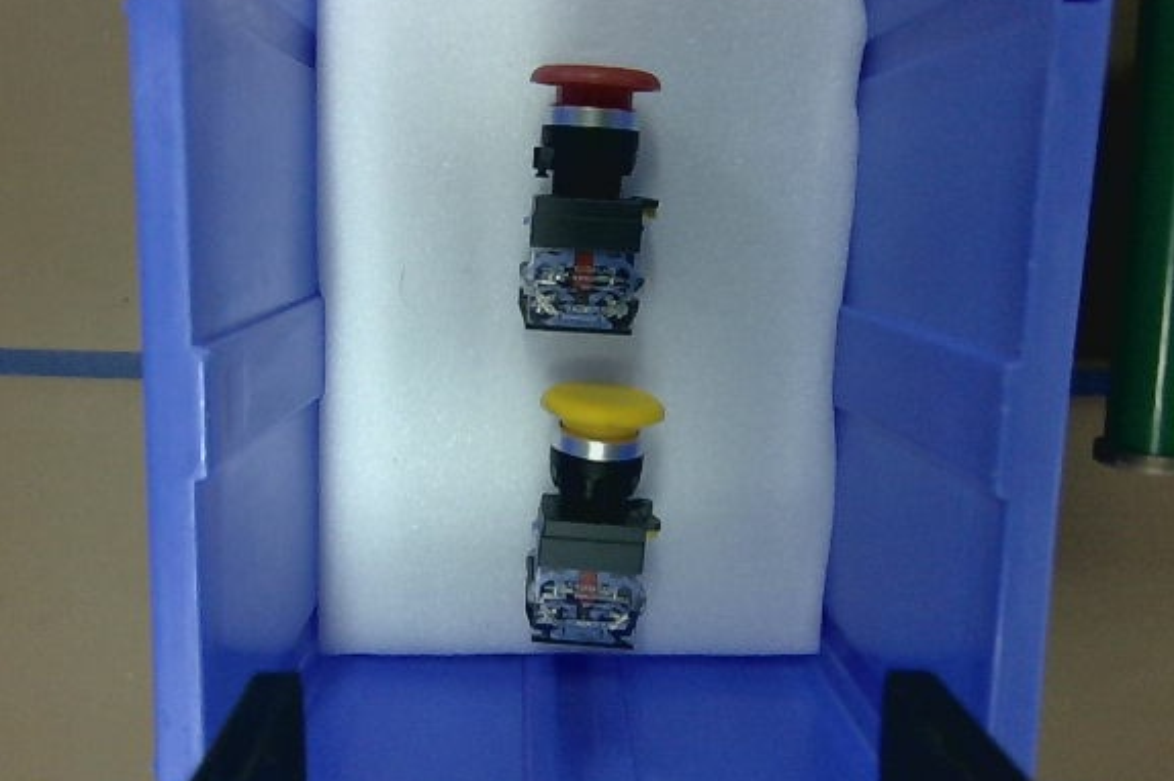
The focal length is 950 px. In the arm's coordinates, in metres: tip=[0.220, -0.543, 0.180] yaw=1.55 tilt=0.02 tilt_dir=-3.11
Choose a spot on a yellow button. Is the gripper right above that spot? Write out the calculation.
Yellow button: pixel (594, 510)
Spot straight below the gripper: (571, 497)
Error right in the image ~ 0.007 m
Error up in the image ~ -0.004 m
Image right, in the arm's axes = (cos(yaw), sin(yaw)) = (cos(1.55), sin(1.55)) = (0.021, 1.000)
Image up, in the arm's axes = (-sin(yaw), cos(yaw)) = (-1.000, 0.021)
Move = error right * image right + error up * image up = 0.007 * (0.021, 1.000) + (-0.004) * (-1.000, 0.021) = (0.004, 0.007) m
New position = tip + move = (0.220, -0.543) + (0.004, 0.007) = (0.224, -0.536) m
Distance to move = sqrt(0.004**2 + 0.007**2) = 0.008 m
Lined up (within 0.02 m)? 0.008 < 0.02, so yes
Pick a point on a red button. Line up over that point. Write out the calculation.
Red button: pixel (583, 193)
Spot straight below the gripper: (571, 497)
Error right in the image ~ 0.005 m
Error up in the image ~ 0.091 m
Image right, in the arm's axes = (cos(yaw), sin(yaw)) = (cos(1.55), sin(1.55)) = (0.021, 1.000)
Image up, in the arm's axes = (-sin(yaw), cos(yaw)) = (-1.000, 0.021)
Move = error right * image right + error up * image up = 0.005 * (0.021, 1.000) + 0.091 * (-1.000, 0.021) = (-0.091, 0.007) m
New position = tip + move = (0.220, -0.543) + (-0.091, 0.007) = (0.129, -0.536) m
Distance to move = sqrt((-0.091)**2 + 0.007**2) = 0.091 m
Lined up already (within 0.02 m)? 0.091 >= 0.02, so no
